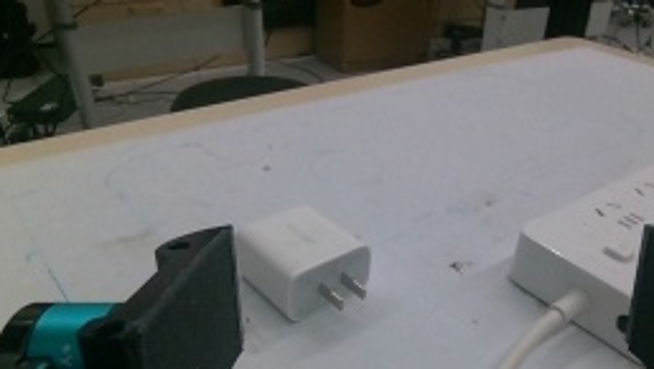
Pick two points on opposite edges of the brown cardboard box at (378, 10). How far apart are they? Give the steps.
Physical span ≈ 58.3 cm
Endpoints: (319, 10), (433, 10)
Apparent span = 433 − 319 = 114 px
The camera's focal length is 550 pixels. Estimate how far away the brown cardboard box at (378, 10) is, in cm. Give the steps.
Depth = focal length × physical span / apparent span = 550 × 58.3 / 114 = 281.3 cm
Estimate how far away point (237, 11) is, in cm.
180.6
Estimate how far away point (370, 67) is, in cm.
274.3
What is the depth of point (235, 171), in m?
0.369
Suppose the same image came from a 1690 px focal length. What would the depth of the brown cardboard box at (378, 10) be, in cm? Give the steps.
Depth = focal length × physical span / apparent span = 1690 × 58.3 / 114 = 864.3 cm
